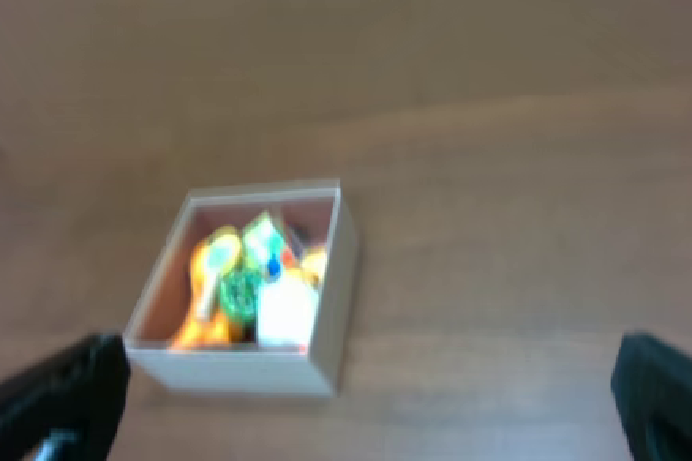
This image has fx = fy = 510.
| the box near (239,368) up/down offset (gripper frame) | 290 mm down. |
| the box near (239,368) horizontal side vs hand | Left. |
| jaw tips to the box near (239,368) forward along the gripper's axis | 285 mm. |
